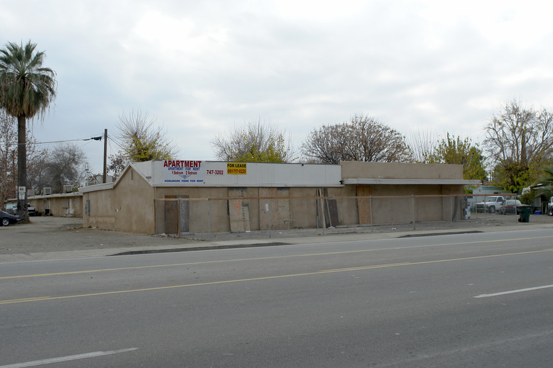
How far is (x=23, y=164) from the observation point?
37870 millimetres

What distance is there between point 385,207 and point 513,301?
2301 cm

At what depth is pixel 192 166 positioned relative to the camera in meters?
25.4

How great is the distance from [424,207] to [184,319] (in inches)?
1086

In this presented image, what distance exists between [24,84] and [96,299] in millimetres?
33398

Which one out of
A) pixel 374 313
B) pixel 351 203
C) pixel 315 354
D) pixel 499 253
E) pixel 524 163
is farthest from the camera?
pixel 524 163

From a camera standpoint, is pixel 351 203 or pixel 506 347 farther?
pixel 351 203

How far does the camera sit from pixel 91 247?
18509 mm

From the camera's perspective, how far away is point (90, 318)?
713 centimetres

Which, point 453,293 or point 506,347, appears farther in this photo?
point 453,293

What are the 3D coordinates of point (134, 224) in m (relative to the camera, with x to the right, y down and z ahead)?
(-7.44, 2.15, 26.78)

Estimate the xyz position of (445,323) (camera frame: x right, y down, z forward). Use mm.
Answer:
(2254, 1860, 6668)

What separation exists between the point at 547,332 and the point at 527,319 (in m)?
0.61

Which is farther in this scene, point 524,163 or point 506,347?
point 524,163

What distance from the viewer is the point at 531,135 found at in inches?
2292

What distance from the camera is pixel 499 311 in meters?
7.31

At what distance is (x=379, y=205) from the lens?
3043cm

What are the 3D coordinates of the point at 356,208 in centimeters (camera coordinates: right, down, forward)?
(472, 147, 2962)

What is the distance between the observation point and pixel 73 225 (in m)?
37.3

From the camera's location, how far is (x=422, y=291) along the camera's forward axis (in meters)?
8.73

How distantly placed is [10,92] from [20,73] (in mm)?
1707

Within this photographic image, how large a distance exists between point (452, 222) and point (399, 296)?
24176 mm

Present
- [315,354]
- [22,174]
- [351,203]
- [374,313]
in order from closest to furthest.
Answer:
[315,354] → [374,313] → [351,203] → [22,174]
